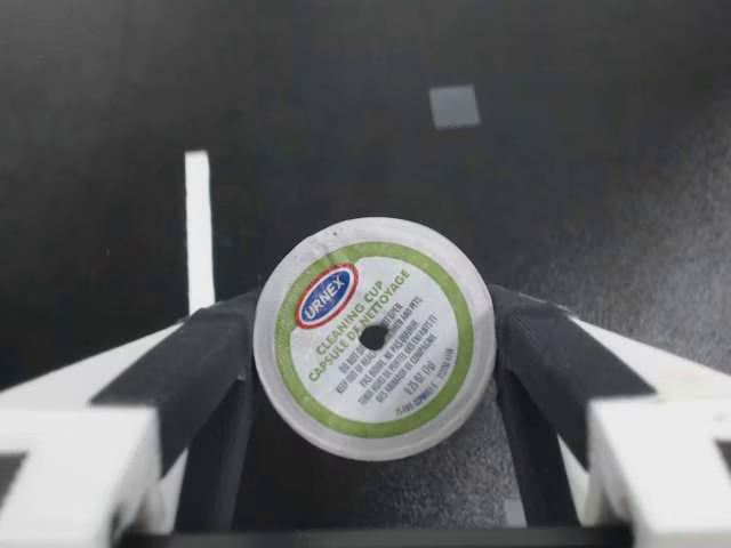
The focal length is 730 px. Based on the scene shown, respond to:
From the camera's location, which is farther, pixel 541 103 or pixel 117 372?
pixel 541 103

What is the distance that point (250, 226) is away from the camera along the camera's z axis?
0.263 meters

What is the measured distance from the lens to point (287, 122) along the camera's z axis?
27.7cm

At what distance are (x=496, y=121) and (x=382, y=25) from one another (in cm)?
6.1

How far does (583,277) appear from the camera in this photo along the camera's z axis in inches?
10.21

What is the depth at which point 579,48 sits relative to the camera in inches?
11.42

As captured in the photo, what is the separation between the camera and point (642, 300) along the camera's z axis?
0.843 ft

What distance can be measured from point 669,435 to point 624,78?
0.819ft

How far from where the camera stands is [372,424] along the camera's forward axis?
111mm

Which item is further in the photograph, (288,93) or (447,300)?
(288,93)

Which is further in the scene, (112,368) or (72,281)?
(72,281)

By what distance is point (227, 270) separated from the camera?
0.257m

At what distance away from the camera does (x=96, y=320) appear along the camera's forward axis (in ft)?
0.823

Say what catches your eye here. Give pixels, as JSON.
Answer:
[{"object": "capsule", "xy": [375, 338]}]

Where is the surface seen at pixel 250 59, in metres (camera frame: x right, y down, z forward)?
(-0.054, -0.082, 0.285)

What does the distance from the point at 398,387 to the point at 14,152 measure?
221 mm

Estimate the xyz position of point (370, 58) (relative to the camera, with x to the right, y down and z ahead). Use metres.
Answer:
(-0.007, -0.083, 0.286)

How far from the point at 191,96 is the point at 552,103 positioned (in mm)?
139
